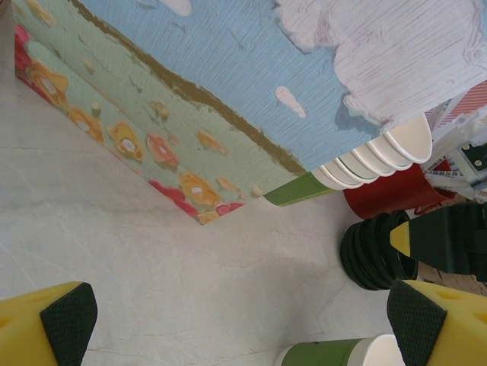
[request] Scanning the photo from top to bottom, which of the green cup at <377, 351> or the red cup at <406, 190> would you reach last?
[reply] the green cup
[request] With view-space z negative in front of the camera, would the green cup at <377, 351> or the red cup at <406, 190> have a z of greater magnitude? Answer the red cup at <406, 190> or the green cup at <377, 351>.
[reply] the red cup
